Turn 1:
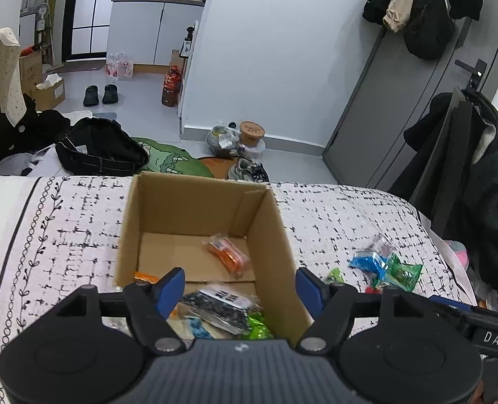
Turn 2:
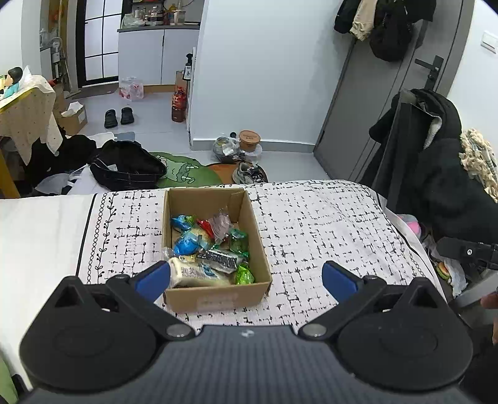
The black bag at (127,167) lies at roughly 98.1 centimeters from the camera.
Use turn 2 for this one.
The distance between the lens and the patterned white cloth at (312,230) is 51.2 centimeters.
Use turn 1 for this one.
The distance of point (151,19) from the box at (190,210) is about 224.1 centimeters.
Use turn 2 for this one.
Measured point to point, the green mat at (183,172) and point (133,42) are 168.5 centimeters apart.
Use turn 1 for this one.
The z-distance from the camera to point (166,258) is 28.3 centimeters.
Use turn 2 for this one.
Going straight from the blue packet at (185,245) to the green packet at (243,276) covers 11.2 centimeters.
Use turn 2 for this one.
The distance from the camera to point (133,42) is 165.4 centimeters.
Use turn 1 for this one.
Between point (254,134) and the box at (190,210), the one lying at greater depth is point (254,134).
